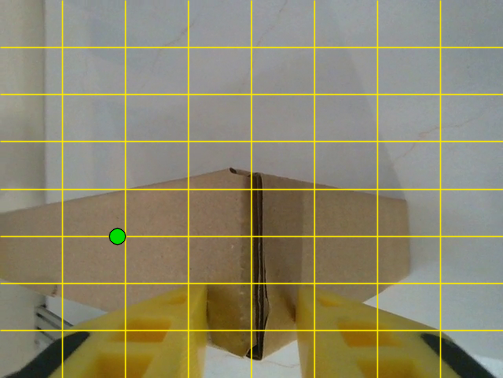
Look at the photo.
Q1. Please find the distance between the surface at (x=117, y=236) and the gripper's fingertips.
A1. About 7.1 centimetres.

